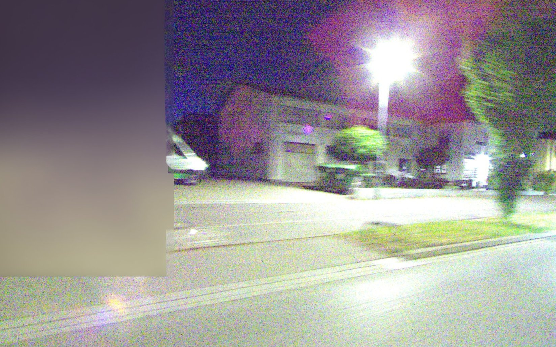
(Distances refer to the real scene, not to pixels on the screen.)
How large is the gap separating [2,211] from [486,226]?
11.6 meters

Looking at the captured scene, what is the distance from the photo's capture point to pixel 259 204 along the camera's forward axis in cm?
1087

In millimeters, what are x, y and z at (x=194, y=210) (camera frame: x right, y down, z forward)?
(-2349, 975, 9191)

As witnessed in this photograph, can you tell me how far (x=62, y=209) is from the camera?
26.9ft

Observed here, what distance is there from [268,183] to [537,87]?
41.3 ft

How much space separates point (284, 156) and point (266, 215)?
15.9m

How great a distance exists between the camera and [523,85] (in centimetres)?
931

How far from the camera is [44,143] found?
902cm

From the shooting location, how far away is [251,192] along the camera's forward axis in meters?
14.0

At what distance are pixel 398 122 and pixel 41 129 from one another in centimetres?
2826

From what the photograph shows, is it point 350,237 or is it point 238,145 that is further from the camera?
point 238,145

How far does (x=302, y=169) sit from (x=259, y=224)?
18157 millimetres

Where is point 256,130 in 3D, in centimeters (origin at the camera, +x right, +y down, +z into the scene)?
(-165, -315, 2550)

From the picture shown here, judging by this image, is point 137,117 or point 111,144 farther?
point 137,117

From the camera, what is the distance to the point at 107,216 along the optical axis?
7.56 metres

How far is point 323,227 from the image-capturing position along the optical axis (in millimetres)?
7895

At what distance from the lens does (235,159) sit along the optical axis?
2860 cm

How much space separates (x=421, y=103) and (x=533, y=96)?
87.3ft

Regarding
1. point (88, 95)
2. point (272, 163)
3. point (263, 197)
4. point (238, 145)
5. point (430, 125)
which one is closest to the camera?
point (263, 197)

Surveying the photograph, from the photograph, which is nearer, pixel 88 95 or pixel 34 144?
pixel 34 144

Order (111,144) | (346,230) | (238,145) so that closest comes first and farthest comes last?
(346,230)
(111,144)
(238,145)

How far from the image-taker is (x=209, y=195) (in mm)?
12266

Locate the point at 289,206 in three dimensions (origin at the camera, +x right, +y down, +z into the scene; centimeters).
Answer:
(36, 103, 1094)
